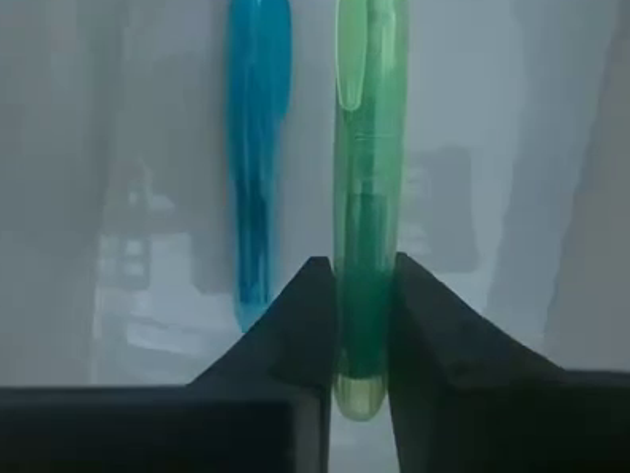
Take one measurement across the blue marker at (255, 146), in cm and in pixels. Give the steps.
Real span ≈ 1.3 cm
Edges: (227, 146), (279, 147)
Span in the image = sqrt((279 - 227)^2 + (147 - 146)^2) = 52 px
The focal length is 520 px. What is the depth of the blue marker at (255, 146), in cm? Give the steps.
Distance = focal length * real span / span in the image = 520 * 1.3 / 52 = 13.0 cm
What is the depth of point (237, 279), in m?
0.14
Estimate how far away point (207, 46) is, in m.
0.13
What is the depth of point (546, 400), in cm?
4.2
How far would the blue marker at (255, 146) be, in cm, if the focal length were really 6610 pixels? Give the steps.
Distance = focal length * real span / span in the image = 6610 * 1.3 / 52 = 165.2 cm
